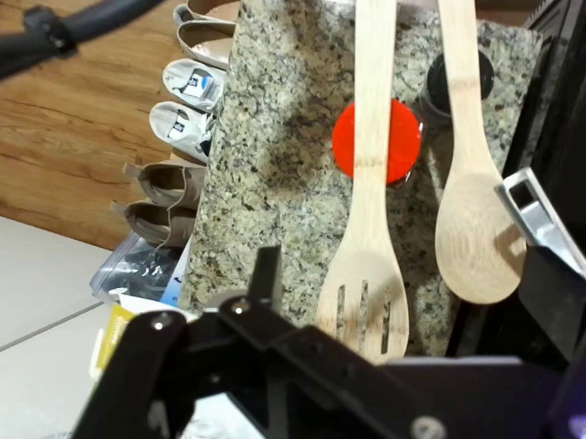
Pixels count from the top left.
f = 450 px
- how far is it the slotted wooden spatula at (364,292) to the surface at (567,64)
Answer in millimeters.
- About 233 millimeters
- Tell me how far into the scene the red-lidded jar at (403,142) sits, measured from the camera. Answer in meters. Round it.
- About 0.27 meters
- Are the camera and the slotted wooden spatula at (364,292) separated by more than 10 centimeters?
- Yes
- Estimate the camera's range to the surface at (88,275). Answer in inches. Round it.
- About 49 inches
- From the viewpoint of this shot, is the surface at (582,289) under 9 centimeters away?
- No
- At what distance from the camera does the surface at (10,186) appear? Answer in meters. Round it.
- About 1.58 meters
